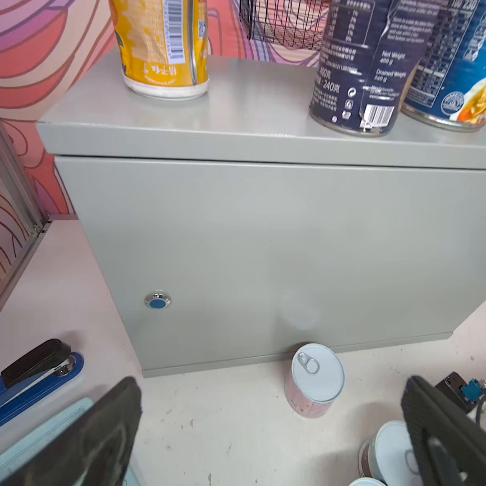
Operator: For my lab report, what is the width of the pink can located at (316, 373)? Use centimeters.
Robot: 7.1 centimetres
Operator: Tell which is farther away: the navy can located at (378, 33) or the pink can located at (316, 373).
Robot: The pink can
